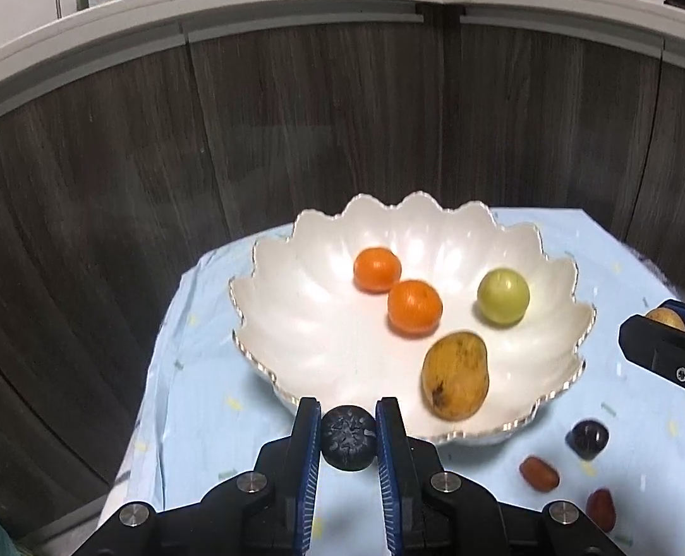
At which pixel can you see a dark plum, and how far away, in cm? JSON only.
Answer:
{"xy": [589, 438], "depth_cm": 21.2}

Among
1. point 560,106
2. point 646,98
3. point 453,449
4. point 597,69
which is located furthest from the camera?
point 560,106

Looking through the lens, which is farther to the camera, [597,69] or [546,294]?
[597,69]

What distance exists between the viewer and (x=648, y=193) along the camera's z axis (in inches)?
16.24

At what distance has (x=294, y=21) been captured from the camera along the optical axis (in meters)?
0.434

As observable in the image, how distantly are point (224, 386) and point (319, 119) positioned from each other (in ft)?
1.318

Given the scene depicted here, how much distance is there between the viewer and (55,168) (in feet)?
1.117

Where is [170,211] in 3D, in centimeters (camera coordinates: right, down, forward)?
(-21.9, -8.8, 46.0)

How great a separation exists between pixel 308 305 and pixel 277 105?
11.67 inches

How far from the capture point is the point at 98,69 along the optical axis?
1.052ft

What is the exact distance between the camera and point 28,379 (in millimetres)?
402

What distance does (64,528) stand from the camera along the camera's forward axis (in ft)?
1.687

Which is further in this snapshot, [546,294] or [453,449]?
[546,294]

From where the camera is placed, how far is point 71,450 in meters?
0.485

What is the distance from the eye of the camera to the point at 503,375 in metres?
0.278

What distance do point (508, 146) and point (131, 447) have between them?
0.666 meters

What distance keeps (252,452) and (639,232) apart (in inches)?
22.52

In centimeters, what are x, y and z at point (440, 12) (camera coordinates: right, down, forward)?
(16.8, -47.5, 55.4)

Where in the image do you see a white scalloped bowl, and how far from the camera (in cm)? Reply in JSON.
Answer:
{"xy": [289, 324], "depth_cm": 32.7}
